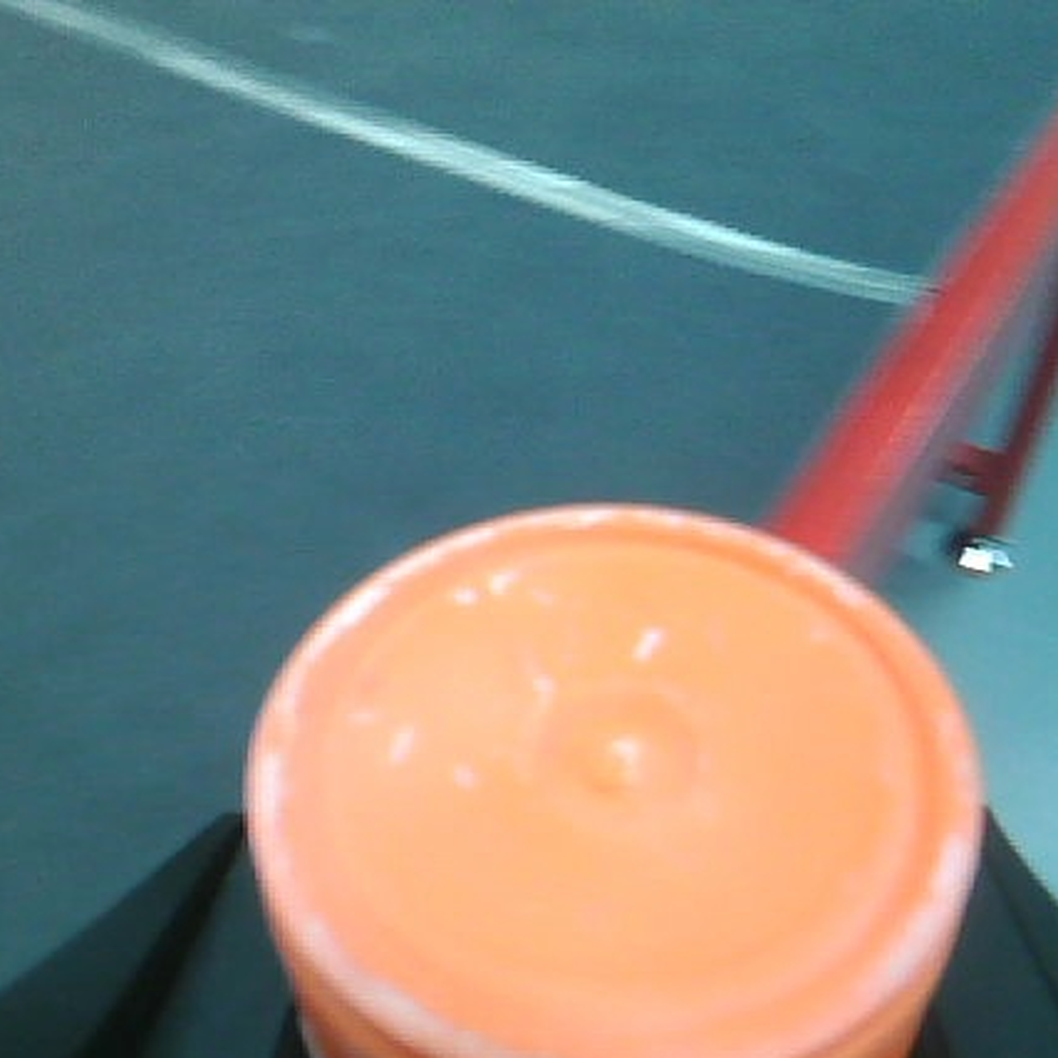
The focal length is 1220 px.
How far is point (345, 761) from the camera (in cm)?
8.5
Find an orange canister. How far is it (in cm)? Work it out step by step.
Position in the image: (613, 771)
Edges: (253, 847), (977, 847)
Apparent size = 977 - 253 = 724 px
Actual size ≈ 4.8 cm
Depth = focal length * actual size / apparent size = 1220 * 4.8 / 724 = 8.1 cm
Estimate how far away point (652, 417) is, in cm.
55.1
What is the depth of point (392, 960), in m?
0.075
